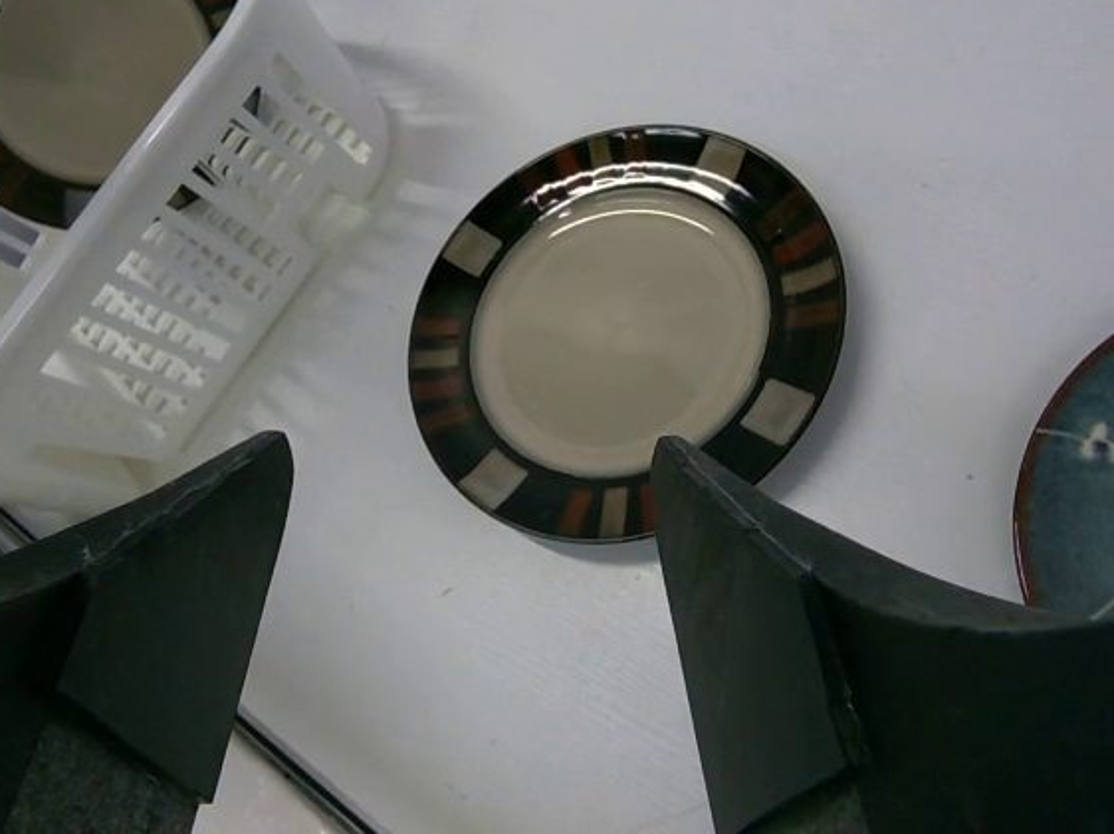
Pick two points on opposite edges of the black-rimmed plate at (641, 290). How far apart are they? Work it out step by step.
True size ≈ 22.0 cm
Edges: (421, 432), (828, 229)
Size in the image = √((828 − 421)² + (432 − 229)²) = 455 px
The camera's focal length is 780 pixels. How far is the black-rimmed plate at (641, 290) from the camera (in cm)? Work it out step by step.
Distance = focal length × true size ÷ size in the image = 780 × 22.0 ÷ 455 = 37.7 cm
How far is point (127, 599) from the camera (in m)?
0.087
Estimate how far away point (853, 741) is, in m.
0.065
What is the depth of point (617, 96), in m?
0.464
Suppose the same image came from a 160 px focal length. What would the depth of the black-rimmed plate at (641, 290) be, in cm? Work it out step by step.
Distance = focal length × true size ÷ size in the image = 160 × 22.0 ÷ 455 = 7.7 cm
